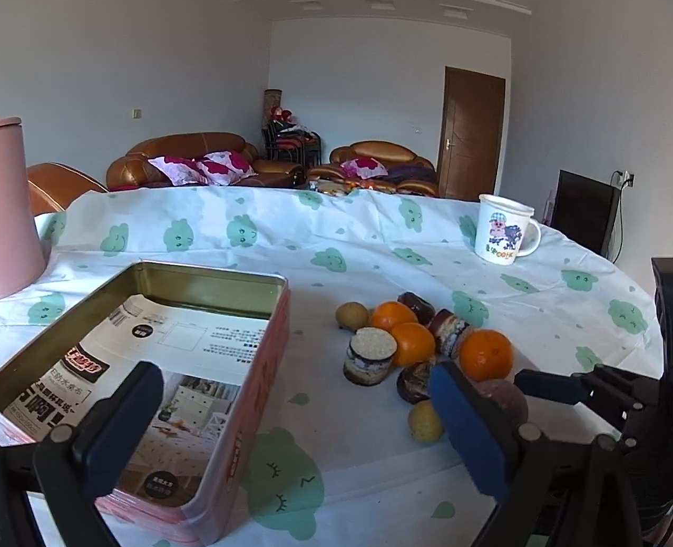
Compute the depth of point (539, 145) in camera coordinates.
9.2 feet
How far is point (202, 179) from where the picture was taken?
7.8 feet
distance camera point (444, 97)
12.4 feet
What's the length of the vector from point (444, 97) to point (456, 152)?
2.6 feet
